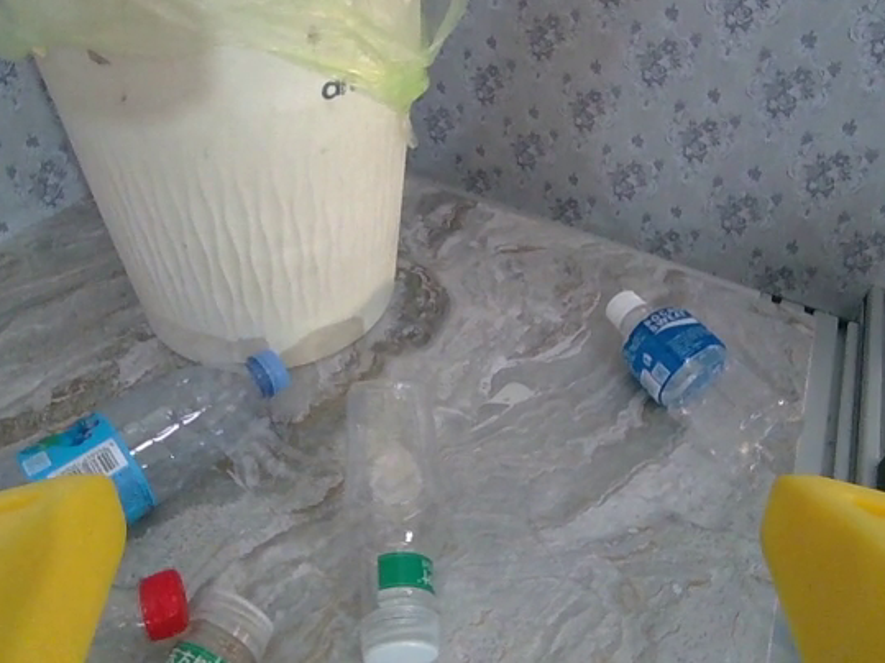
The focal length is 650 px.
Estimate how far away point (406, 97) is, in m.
0.410
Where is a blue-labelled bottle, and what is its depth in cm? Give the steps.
Location: (166, 429)
Endpoints: (96, 411), (146, 515)
Size in pixels = sqrt((146 - 96)^2 + (515 - 411)^2) = 115 px
Real size: about 6.9 cm
Distance from the camera = focal length * real size / size in pixels = 650 * 6.9 / 115 = 39.0 cm
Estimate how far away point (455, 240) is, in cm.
64.8
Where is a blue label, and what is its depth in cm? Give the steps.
Location: (670, 335)
Endpoints: (635, 374), (698, 321)
Size in pixels = sqrt((698 - 635)^2 + (374 - 321)^2) = 82 px
Real size: about 6.0 cm
Distance from the camera = focal length * real size / size in pixels = 650 * 6.0 / 82 = 47.6 cm
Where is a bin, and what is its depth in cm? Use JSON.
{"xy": [235, 56], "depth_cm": 32.3}
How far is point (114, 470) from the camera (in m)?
0.364
